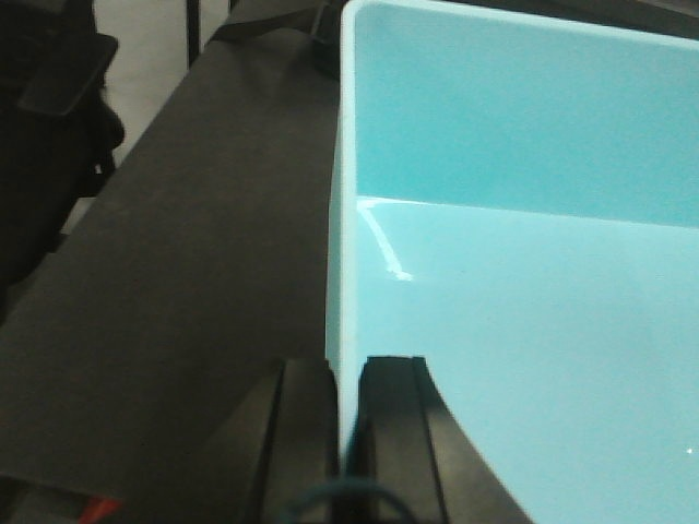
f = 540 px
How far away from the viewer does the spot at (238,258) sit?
Close to 57.1 cm.

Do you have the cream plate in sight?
no

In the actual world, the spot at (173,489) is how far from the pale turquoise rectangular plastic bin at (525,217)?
I'd say 22.5 cm.

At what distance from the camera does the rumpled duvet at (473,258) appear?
I can't spot any rumpled duvet.

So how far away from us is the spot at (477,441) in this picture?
Depth: 21.2 cm.

